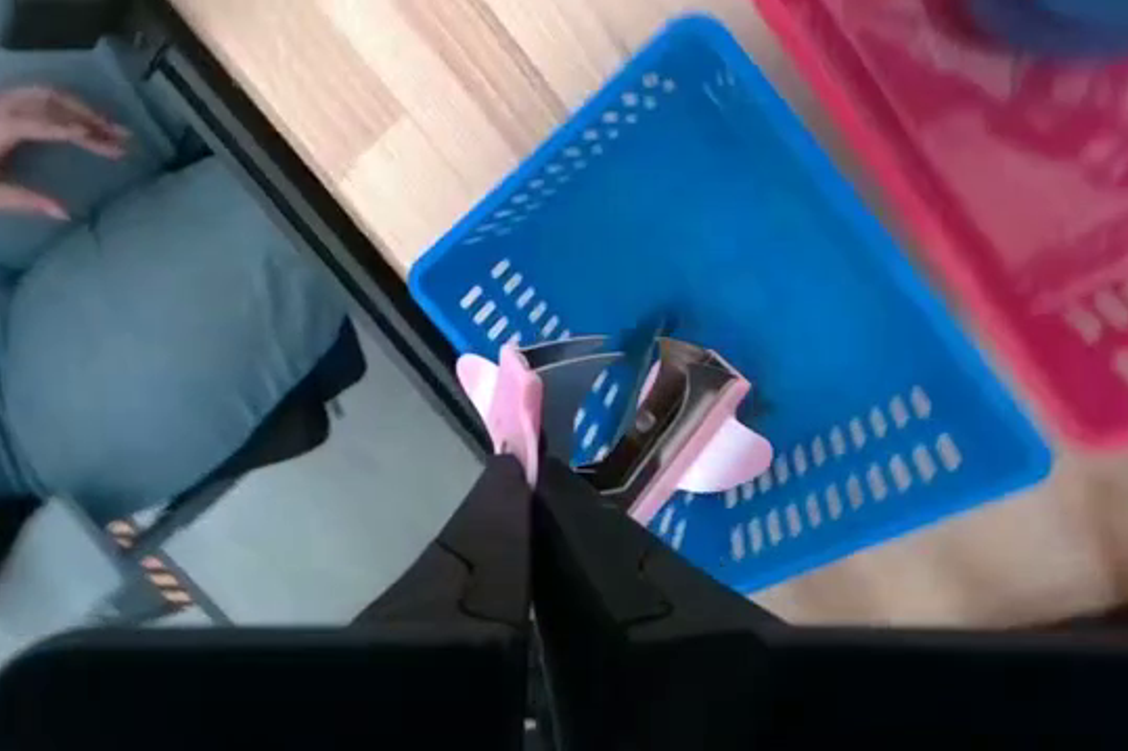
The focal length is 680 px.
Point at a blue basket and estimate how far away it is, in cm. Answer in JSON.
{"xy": [681, 208], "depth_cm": 23.5}
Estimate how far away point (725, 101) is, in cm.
20.5
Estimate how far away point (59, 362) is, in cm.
57.3
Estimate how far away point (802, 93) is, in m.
0.211
